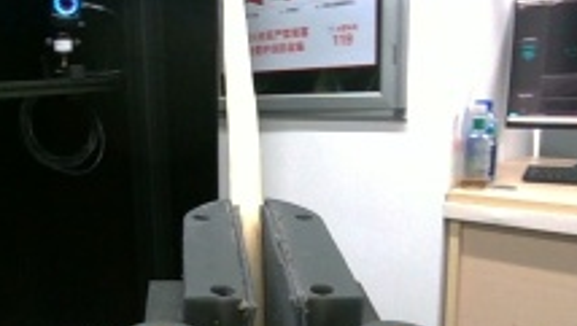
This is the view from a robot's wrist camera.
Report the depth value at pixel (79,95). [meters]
1.53

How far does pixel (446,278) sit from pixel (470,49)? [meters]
0.57

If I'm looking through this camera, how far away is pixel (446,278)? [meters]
1.53

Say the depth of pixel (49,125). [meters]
1.47

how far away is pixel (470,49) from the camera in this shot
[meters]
1.54

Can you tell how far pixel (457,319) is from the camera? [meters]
1.54

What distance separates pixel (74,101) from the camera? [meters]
1.52

